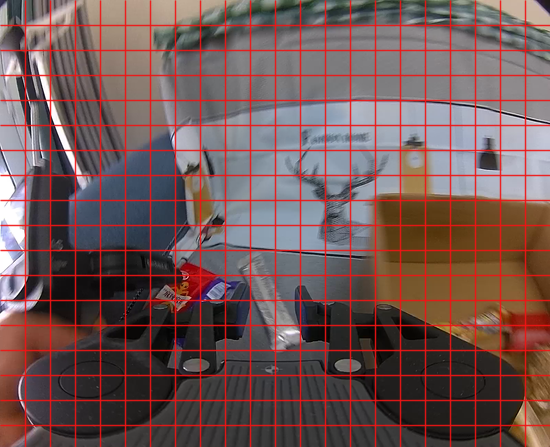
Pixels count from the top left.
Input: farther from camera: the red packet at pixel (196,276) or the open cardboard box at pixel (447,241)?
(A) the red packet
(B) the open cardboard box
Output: A
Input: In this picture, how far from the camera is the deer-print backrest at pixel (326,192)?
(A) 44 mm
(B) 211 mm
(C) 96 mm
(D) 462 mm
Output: D
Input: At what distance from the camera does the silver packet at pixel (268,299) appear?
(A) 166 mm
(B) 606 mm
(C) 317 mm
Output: C
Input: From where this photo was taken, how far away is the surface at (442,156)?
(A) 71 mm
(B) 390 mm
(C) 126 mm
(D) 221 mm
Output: B
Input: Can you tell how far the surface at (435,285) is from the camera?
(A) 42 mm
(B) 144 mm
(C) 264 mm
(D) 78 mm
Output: C
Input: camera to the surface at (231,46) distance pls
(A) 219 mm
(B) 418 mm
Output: B
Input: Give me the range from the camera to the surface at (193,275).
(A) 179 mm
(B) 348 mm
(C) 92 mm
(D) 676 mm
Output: B
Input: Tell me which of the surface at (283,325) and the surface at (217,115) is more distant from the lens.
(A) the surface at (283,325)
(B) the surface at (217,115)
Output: B
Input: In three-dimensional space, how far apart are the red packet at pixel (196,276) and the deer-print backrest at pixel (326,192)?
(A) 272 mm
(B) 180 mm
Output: A
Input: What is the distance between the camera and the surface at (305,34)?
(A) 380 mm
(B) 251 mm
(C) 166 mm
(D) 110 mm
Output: A
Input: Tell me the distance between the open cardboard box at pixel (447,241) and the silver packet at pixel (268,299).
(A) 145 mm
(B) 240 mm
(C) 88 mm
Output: B
